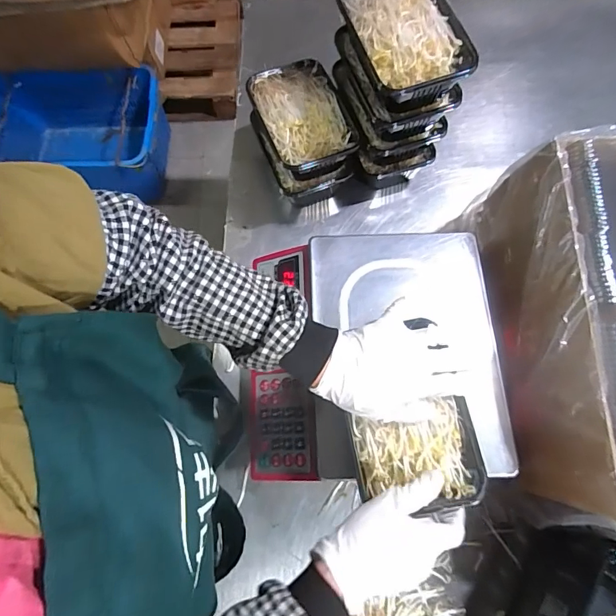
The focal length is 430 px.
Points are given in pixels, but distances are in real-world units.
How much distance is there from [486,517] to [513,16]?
0.890 meters

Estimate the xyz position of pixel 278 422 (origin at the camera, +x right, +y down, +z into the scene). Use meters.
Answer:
(-0.038, 0.142, 0.550)

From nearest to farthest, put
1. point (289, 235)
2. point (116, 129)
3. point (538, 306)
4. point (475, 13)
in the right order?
point (538, 306), point (289, 235), point (475, 13), point (116, 129)

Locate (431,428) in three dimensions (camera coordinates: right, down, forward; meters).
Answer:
(0.122, 0.117, 0.436)

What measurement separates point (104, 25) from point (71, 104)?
450 mm

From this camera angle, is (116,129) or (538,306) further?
(116,129)

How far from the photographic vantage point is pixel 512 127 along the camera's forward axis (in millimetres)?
735

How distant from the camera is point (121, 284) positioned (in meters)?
0.351

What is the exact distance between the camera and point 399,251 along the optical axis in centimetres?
56.6

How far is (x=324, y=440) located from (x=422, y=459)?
12.3 cm

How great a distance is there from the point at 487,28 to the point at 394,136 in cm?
42.7

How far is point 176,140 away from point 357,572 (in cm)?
164.5

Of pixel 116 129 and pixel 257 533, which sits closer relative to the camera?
pixel 257 533

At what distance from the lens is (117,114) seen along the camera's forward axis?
4.899ft

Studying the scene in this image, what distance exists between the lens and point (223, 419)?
1.811ft

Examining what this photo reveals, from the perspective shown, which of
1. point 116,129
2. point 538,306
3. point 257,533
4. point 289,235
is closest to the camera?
point 538,306

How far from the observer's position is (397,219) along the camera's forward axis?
70.0 centimetres

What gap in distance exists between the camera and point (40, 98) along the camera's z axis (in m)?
1.371

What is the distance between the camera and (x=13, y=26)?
1.068 meters

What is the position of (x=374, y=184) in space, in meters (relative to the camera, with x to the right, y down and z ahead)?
(0.110, -0.206, 0.696)

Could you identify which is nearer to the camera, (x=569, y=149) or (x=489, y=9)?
(x=569, y=149)

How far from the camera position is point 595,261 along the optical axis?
0.458 meters

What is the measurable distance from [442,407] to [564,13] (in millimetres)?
875
